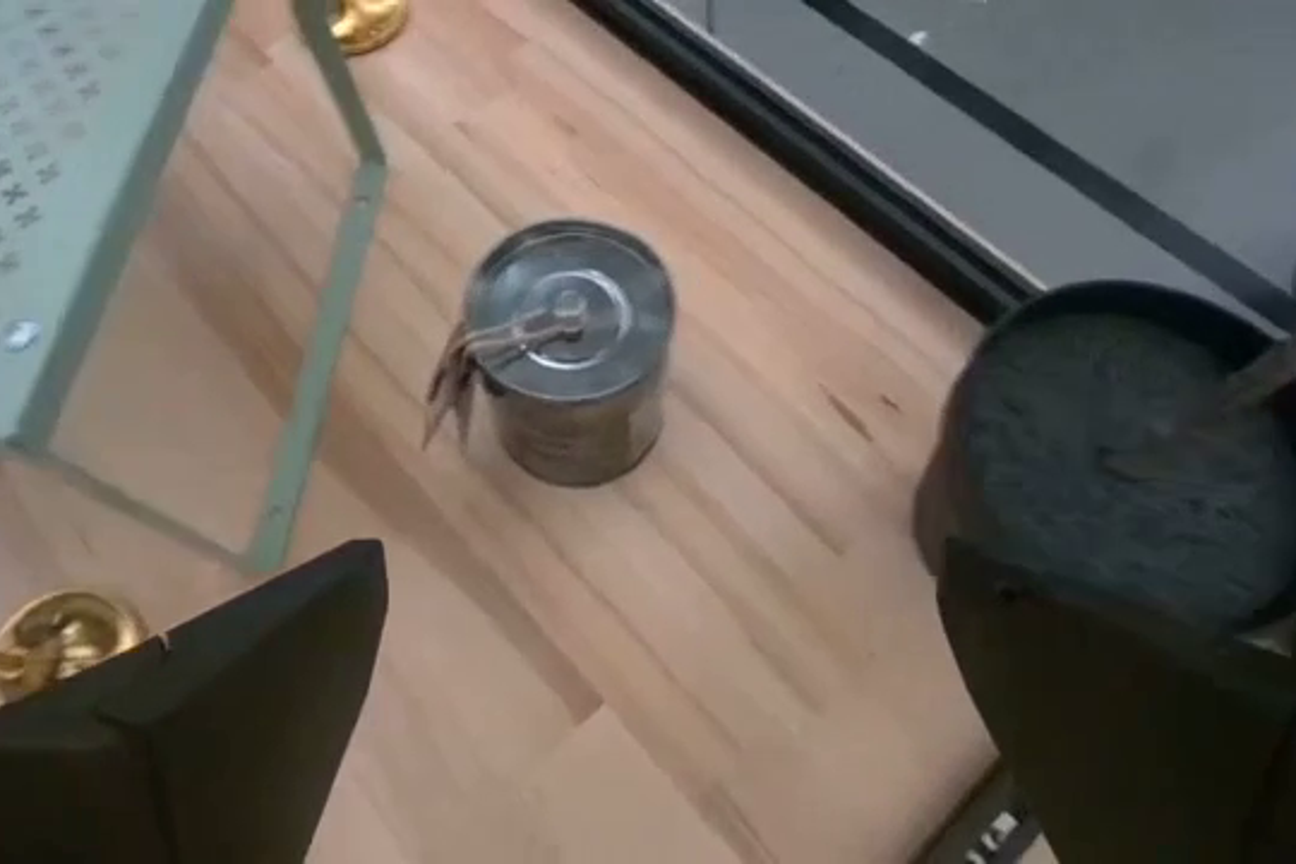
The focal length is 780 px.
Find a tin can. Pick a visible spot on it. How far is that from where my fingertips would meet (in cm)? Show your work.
Where the fingertips would meet: at (671, 573), depth ≈ 10.9 cm
Tin can: at (570, 267), depth ≈ 28.7 cm
Ahead = object depth − fingertip depth = 28.7 − 10.9 = 17.8 cm
Right of the fingertips ≈ -2.0 cm
Down from the fingertips ≈ -8.2 cm
Total distance = √(ahead² + right² + down²) = √(17.8² + (-2.0)² + (-8.2)²) = 19.7 cm
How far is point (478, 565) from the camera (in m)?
0.33
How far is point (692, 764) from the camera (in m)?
0.30
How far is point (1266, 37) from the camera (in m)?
1.54
